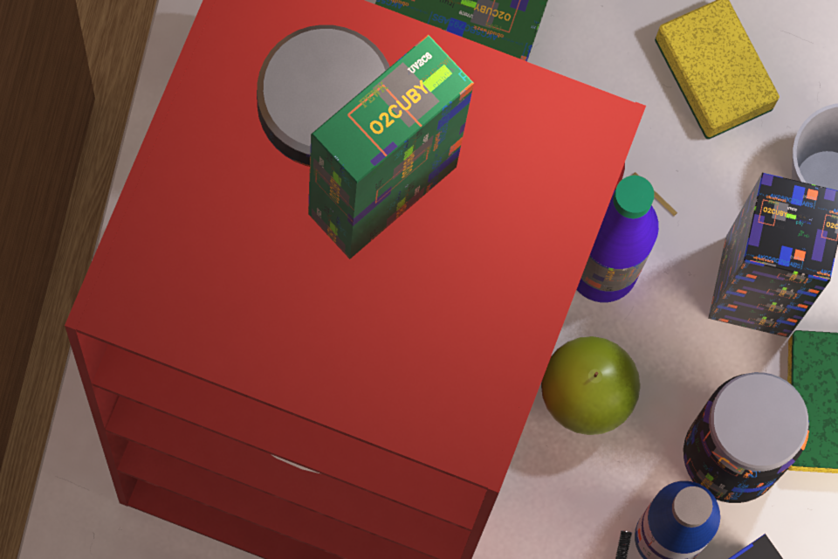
If I'm looking through this camera, how far away is the point at column 793, row 400?
[A] 33 cm
[B] 63 cm
[C] 233 cm
[D] 121 cm
=> C
What depth does the camera see the box at pixel column 777, row 256 at?
[A] 137 cm
[B] 48 cm
[C] 81 cm
[D] 231 cm
=> D
distance the jar at pixel column 746, row 437 and the bottle at pixel column 621, row 242
[A] 18 cm
[B] 12 cm
=> A
Work out whether the point at column 346, row 365 or the bottle at pixel column 621, row 242 is the more distant one.
[A] the bottle at pixel column 621, row 242
[B] the point at column 346, row 365
=> A
Estimate the camera's range to the point at column 677, row 51.
[A] 252 cm
[B] 154 cm
=> A
